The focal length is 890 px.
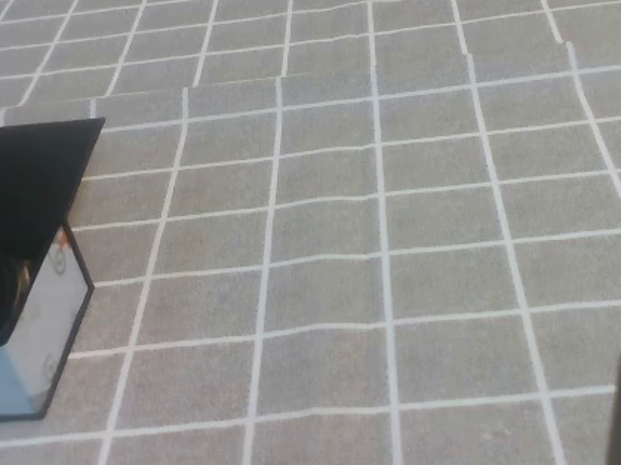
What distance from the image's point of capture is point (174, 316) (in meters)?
0.36

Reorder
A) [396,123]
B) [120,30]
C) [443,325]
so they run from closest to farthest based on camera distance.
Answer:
[443,325]
[396,123]
[120,30]

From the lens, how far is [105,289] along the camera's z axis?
37.9cm

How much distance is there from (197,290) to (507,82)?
8.22 inches

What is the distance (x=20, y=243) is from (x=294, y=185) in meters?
0.13

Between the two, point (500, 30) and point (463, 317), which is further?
point (500, 30)

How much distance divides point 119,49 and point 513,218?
298 millimetres

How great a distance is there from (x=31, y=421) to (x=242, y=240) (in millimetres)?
117

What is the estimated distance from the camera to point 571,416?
298 millimetres

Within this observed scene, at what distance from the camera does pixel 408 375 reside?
1.051ft

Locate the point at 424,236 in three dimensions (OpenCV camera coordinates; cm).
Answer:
(4.9, 0.2, 38.1)

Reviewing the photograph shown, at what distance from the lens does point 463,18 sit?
53.5cm

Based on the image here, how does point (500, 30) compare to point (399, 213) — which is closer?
point (399, 213)

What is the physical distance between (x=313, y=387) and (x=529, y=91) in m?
0.22

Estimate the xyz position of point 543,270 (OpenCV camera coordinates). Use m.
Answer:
(0.093, 0.015, 0.354)

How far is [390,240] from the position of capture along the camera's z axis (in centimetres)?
38.2

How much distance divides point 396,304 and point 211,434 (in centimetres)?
9.0

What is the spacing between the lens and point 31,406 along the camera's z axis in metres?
0.32

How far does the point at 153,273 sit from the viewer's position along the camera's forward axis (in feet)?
1.26

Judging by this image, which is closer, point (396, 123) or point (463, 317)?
point (463, 317)

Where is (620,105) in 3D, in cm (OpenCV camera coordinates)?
(15.3, -6.3, 43.9)

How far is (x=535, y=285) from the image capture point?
1.143ft

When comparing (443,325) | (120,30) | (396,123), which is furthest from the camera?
(120,30)
